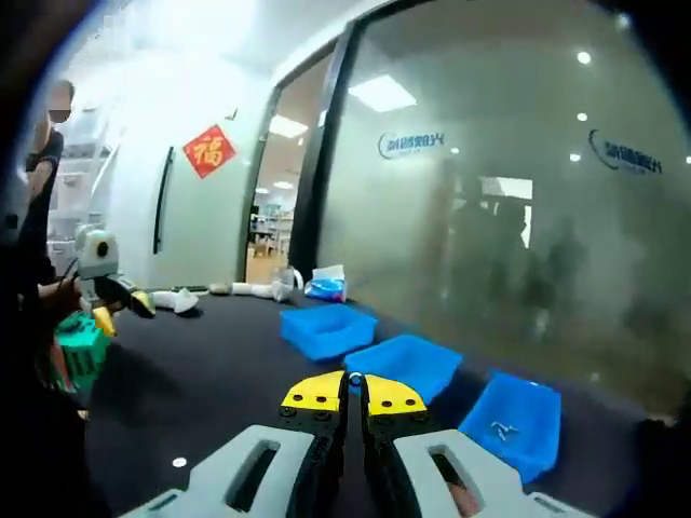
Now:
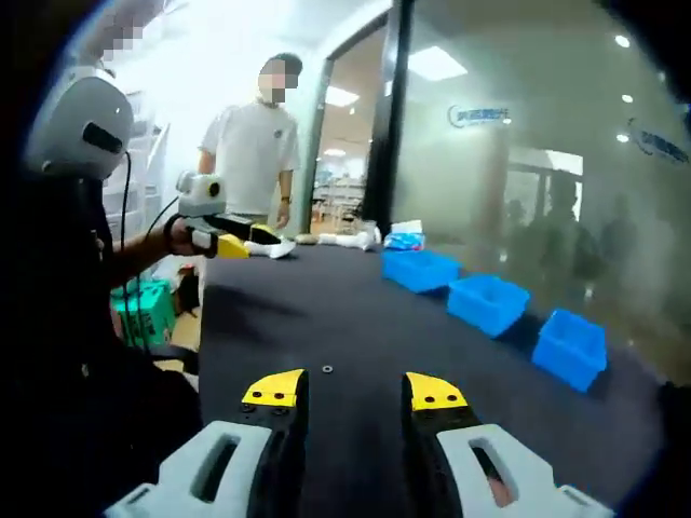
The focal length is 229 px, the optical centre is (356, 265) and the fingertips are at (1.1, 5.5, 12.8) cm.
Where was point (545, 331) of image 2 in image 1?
[479, 412]
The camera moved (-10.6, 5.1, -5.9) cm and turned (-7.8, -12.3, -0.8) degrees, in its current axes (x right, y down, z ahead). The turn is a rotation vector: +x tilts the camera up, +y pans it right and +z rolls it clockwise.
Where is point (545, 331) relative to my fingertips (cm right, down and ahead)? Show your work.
Same point in image 1: (479, 412)
Lens distortion: too large to triangulate
Depth by eye ≈ 21.8 cm
Right of the camera ≈ 25.4 cm
Down from the camera ≈ 8.8 cm
From the fingertips = (right, down, depth) - fingertips = (25.4, 8.8, 21.8) - (1.1, 5.5, 12.8) = (24.3, 3.3, 9.0) cm
Would the fingertips close on that exact spot? no
